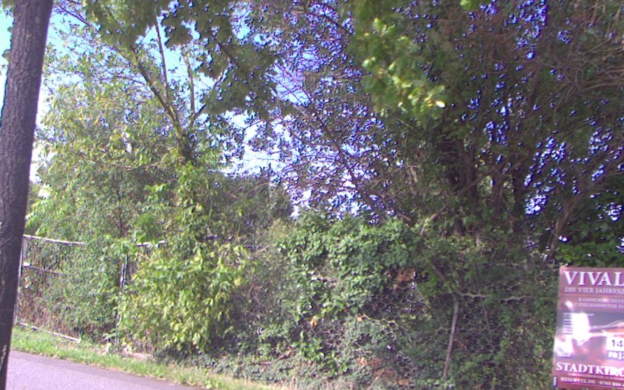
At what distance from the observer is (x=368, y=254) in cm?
808

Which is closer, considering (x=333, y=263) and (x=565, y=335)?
(x=565, y=335)

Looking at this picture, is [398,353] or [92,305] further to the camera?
[92,305]

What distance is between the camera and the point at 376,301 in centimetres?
851

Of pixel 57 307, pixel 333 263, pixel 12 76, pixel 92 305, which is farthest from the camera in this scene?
pixel 57 307

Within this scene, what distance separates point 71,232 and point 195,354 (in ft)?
20.5

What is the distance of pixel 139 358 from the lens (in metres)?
9.28

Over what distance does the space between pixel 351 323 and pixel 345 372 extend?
55 centimetres

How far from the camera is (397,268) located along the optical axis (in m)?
8.05

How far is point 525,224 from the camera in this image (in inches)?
319

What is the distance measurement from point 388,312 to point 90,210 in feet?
20.0

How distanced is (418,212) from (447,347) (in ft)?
5.23

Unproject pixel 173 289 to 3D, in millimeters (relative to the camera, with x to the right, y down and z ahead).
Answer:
(-1851, 1199, 9036)

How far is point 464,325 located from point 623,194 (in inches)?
88.4

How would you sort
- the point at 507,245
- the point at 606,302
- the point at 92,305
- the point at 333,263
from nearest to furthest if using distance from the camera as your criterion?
the point at 606,302 < the point at 507,245 < the point at 333,263 < the point at 92,305

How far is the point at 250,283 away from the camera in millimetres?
9171

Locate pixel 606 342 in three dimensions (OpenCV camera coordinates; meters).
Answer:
(2.85, 1.39, 6.83)

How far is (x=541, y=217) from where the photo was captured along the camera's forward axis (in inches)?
325

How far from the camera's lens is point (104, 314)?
12007 mm

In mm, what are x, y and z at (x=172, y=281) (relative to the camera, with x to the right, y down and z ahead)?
(-1772, 1052, 8638)

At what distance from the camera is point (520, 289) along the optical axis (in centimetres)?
762

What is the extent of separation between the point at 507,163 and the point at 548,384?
7.57 feet

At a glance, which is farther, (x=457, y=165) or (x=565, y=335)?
(x=457, y=165)
